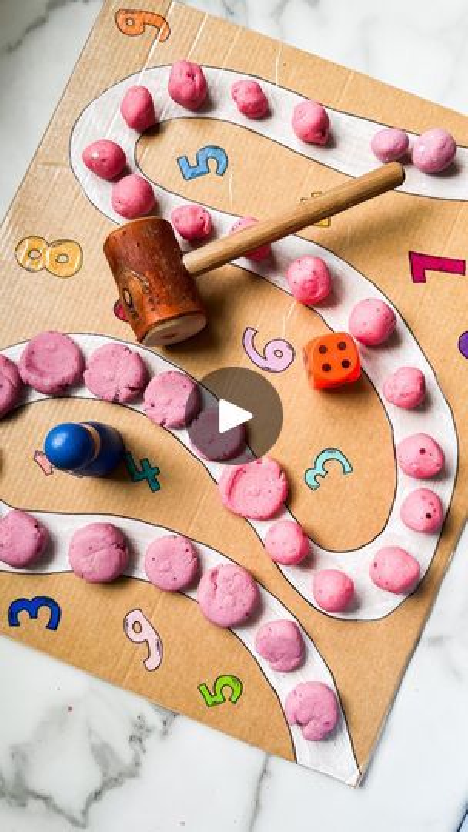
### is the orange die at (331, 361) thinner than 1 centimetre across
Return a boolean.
False

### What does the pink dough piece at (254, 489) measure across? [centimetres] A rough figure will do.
About 3 centimetres across.

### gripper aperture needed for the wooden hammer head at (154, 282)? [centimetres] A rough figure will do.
Roughly 3 centimetres.

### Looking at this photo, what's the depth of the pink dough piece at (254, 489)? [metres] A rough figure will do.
The camera is 0.69 metres from the pink dough piece at (254, 489).

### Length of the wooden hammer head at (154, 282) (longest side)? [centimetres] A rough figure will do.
Around 6 centimetres long.

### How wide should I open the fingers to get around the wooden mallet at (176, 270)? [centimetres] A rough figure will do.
The wooden mallet at (176, 270): about 5 centimetres.

